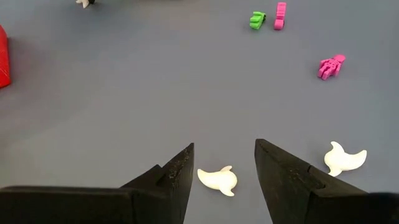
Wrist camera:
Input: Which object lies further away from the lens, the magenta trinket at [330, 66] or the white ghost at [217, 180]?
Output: magenta trinket
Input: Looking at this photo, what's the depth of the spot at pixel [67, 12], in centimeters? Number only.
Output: 32.5
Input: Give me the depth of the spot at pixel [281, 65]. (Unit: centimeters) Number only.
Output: 22.5
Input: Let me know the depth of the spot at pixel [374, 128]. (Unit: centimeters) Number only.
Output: 17.4
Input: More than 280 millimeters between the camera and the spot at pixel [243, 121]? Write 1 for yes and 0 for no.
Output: 0
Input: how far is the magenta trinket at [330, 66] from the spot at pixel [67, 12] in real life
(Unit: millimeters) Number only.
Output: 388
